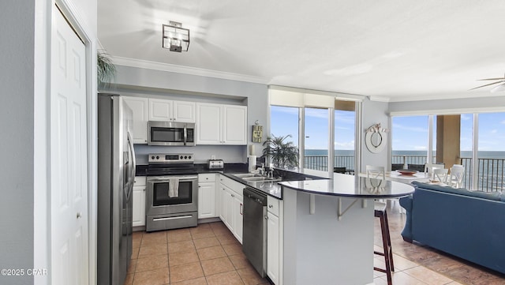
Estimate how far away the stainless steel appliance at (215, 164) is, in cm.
437.5
